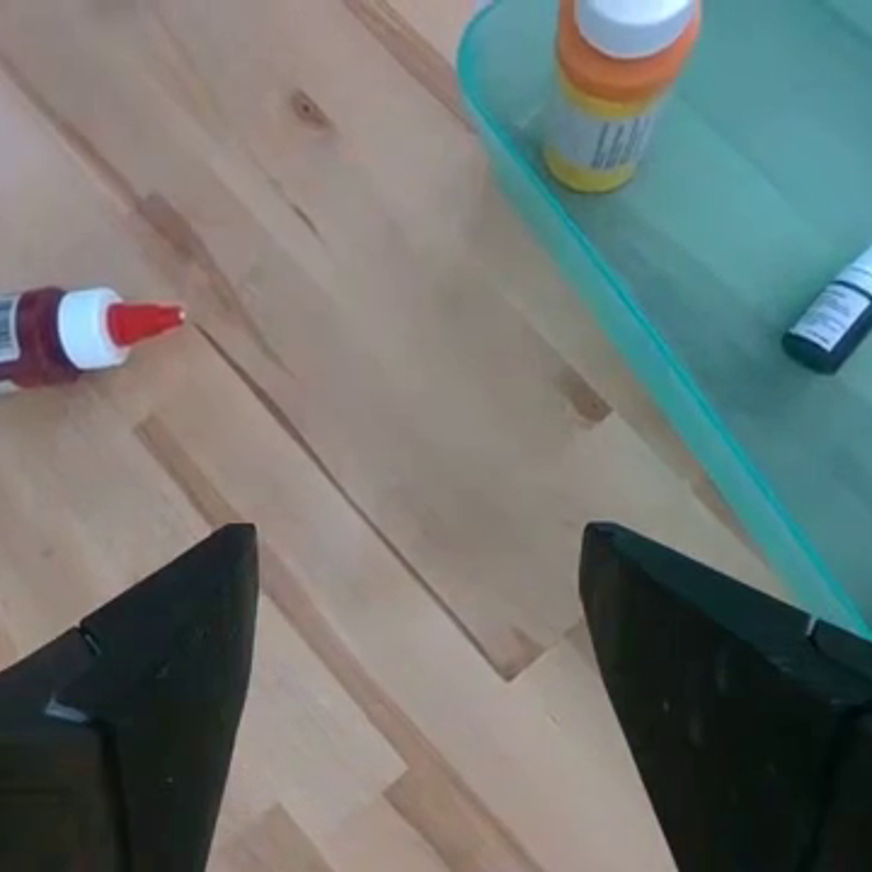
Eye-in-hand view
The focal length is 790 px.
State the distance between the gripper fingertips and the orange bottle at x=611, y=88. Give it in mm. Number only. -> 149
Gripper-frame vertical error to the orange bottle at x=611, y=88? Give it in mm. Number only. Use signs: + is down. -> -68
